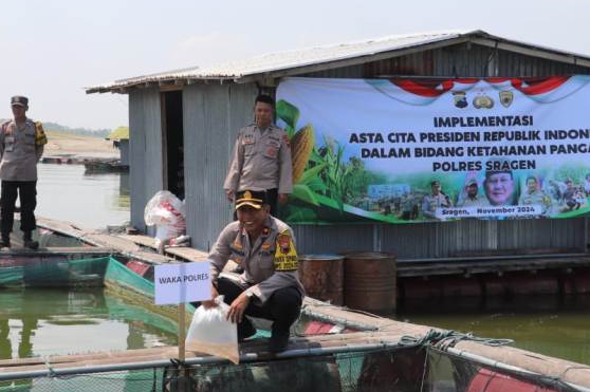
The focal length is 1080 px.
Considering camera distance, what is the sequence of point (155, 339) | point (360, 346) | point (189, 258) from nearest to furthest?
point (360, 346)
point (155, 339)
point (189, 258)

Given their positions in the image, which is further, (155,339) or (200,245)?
(200,245)

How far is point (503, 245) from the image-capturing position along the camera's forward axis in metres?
13.1

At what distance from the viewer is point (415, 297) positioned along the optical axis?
12538 mm

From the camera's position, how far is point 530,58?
12943mm

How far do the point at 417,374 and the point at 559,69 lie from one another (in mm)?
6382

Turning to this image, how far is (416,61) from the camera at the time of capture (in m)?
12.4

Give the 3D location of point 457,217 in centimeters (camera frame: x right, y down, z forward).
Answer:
(186, 24, 1247)

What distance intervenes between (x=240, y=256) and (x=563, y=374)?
2.23 meters

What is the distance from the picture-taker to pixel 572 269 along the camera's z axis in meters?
13.5

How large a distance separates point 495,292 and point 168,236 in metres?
4.06

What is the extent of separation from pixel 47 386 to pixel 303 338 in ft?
6.59

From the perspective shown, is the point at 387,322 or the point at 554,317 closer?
the point at 387,322

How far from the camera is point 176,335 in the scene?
1057 centimetres

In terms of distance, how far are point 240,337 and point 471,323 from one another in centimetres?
470

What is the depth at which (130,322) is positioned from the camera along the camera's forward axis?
11298 millimetres

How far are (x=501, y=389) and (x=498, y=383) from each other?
6cm

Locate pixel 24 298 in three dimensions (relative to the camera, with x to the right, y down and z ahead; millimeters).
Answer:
(-3201, 1217, 12697)

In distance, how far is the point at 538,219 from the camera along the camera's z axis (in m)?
13.1

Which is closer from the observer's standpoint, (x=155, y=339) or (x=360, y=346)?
(x=360, y=346)

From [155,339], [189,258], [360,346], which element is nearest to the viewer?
[360,346]

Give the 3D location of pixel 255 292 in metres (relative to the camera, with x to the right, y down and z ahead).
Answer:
(-0.26, 0.64, 7.16)

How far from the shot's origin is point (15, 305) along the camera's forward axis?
12175 millimetres
